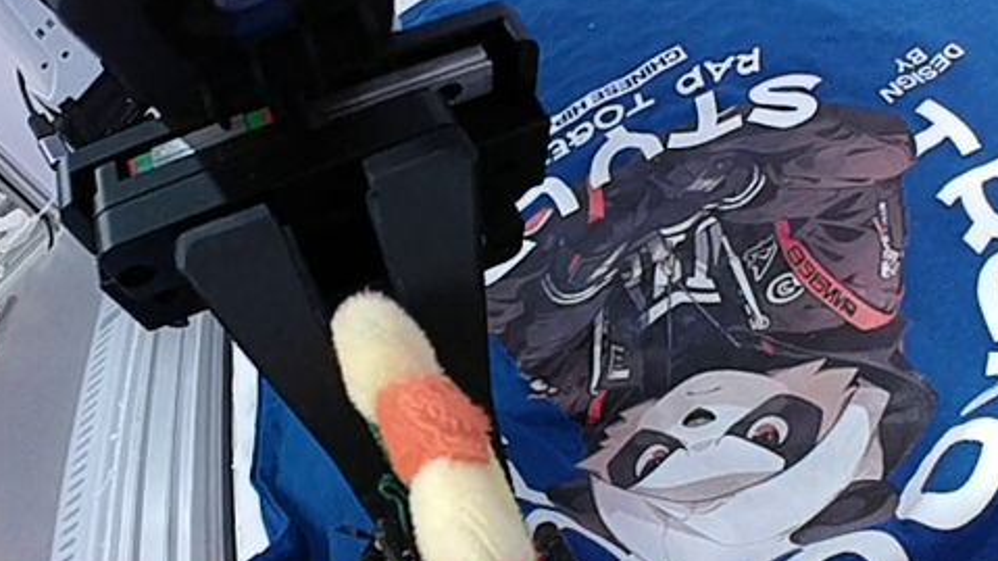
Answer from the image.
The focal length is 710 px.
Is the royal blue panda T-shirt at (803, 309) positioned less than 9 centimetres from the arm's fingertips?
No
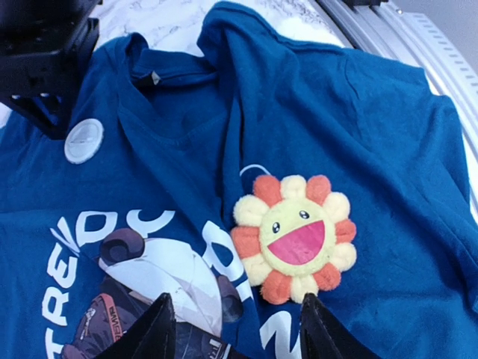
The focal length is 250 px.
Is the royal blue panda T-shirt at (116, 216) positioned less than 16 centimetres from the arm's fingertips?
Yes
